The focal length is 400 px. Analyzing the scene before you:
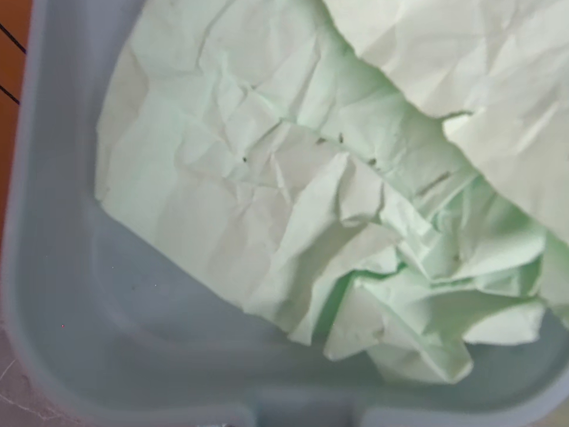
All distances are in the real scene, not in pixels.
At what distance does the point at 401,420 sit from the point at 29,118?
0.306 feet

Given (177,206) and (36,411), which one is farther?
(36,411)

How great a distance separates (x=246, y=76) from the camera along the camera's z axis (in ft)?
0.305

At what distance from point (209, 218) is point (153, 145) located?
21 millimetres

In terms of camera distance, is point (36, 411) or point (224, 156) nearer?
point (224, 156)

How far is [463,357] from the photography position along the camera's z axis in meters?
0.084

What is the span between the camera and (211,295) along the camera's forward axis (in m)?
0.100

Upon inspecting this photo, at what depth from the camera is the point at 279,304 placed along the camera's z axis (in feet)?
0.314

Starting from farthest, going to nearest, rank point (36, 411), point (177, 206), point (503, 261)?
point (36, 411) > point (177, 206) > point (503, 261)

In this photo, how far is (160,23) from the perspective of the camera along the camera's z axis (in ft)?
0.312

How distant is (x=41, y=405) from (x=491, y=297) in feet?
1.735

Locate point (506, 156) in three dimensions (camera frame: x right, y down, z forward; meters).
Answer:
(0.042, -0.010, 0.072)

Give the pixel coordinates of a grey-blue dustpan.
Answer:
(121, 331)

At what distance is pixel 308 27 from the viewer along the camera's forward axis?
0.091 meters

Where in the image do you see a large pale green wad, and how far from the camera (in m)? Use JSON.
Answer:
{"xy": [365, 116], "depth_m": 0.090}

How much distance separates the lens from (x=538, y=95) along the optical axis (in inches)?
2.75

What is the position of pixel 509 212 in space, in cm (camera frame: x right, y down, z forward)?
(4.5, 0.0, 7.7)

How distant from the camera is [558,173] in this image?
2.64 inches

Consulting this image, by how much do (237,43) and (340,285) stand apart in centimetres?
5.8
